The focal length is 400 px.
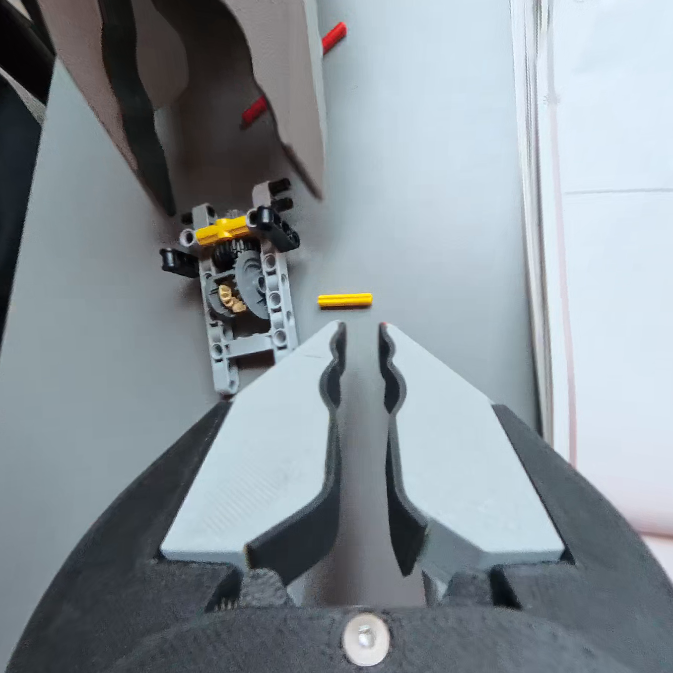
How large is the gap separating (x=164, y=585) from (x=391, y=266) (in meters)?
0.141

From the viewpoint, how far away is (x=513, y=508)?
0.067 m

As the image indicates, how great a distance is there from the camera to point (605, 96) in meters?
0.152

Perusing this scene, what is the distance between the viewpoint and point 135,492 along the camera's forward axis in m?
0.074

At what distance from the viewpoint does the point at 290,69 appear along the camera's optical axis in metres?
0.138

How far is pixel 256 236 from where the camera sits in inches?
6.93

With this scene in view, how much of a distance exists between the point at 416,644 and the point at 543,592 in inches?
0.86

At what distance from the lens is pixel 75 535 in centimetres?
19.5

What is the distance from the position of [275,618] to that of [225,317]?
0.470ft

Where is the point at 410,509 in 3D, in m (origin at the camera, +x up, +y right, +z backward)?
(-0.031, 0.013, -0.067)

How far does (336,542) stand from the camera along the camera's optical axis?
0.158 metres

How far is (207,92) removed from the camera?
21.9 cm

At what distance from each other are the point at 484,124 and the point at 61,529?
0.886 ft

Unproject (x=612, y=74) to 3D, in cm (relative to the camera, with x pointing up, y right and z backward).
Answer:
(9.9, 10.6, -15.3)

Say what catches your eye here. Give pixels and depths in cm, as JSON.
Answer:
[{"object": "table", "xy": [429, 146], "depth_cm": 17.7}, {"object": "yellow axle", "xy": [345, 300], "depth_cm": 17.2}]
